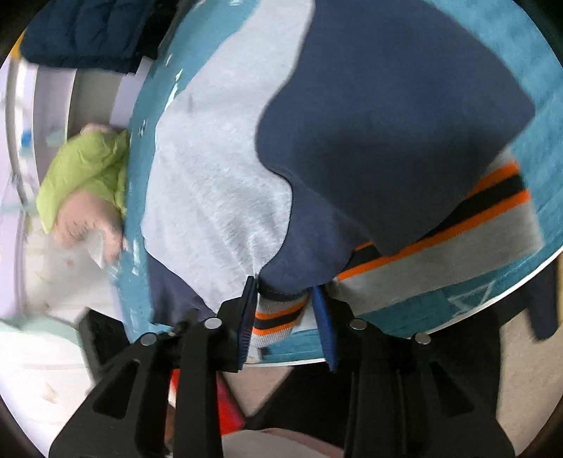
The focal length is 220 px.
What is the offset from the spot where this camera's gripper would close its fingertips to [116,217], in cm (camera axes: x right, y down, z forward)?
(-75.4, -9.9, 65.2)

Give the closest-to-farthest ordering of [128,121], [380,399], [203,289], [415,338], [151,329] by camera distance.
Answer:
1. [380,399]
2. [415,338]
3. [203,289]
4. [151,329]
5. [128,121]

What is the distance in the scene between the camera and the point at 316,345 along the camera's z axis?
15.1 cm

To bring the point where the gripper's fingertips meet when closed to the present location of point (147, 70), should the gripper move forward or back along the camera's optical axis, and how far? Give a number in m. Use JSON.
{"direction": "forward", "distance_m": 0.583}

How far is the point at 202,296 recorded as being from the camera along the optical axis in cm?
20.3

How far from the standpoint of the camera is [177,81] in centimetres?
35.6

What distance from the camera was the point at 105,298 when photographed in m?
1.032

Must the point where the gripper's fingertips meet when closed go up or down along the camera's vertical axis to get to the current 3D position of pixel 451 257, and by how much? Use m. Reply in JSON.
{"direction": "up", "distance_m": 0.023}

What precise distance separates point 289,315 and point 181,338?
0.260 ft

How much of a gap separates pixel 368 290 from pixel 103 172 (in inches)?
42.07

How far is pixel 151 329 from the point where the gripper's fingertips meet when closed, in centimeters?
67.9

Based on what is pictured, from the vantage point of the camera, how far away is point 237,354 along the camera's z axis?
0.222 feet

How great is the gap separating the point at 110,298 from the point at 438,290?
1.615 metres

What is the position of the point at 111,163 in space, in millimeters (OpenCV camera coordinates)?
(-770, -303, 726)

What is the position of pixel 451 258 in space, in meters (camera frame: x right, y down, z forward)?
(0.088, 0.014, 0.089)

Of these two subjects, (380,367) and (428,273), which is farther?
(428,273)

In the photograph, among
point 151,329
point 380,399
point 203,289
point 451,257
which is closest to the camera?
point 380,399

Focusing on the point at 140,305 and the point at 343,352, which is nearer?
the point at 343,352

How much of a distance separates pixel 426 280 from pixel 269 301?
9.4cm

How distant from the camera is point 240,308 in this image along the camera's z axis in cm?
9.2

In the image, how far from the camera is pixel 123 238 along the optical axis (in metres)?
0.878

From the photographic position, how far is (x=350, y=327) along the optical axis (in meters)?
0.076

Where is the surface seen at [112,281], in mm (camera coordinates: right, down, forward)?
(-1152, 341, 1123)

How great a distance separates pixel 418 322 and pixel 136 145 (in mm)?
940

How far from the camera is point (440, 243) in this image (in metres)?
0.092

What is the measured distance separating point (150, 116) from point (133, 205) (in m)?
0.316

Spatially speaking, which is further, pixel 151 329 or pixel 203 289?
pixel 151 329
